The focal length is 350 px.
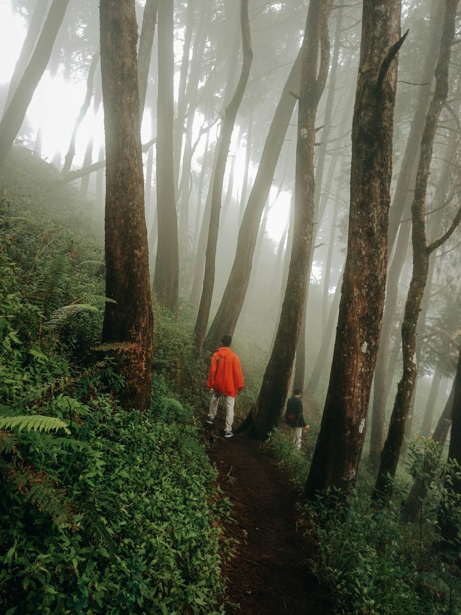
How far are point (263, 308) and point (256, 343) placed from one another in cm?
896

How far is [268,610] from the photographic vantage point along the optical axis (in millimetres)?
3248

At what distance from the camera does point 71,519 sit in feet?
6.89

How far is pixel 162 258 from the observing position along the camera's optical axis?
989cm

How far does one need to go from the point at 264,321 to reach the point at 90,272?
17164 millimetres

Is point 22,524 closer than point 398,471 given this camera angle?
Yes

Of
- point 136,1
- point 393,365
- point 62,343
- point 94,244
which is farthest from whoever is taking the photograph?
point 136,1

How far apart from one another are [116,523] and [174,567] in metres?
0.63

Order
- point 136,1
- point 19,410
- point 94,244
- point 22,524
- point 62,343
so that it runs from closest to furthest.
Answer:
point 22,524
point 19,410
point 62,343
point 94,244
point 136,1

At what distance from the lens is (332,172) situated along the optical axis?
21.9 metres

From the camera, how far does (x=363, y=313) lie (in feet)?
15.4

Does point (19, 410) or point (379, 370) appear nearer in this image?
point (19, 410)

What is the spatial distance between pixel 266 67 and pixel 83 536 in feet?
71.3

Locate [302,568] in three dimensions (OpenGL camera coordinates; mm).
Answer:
(796, -2879, -3812)

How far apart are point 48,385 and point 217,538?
236cm

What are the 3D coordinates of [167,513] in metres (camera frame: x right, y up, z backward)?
(-0.58, -1.90, -3.19)

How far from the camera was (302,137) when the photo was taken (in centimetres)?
734

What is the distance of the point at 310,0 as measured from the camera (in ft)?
25.8

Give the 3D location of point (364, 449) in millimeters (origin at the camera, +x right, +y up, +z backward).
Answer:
(4930, -5227, -12719)

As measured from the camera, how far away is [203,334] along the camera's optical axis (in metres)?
9.34

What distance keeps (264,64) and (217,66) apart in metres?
4.32

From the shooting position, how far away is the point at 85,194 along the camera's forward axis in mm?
21344

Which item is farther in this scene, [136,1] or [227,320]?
[136,1]
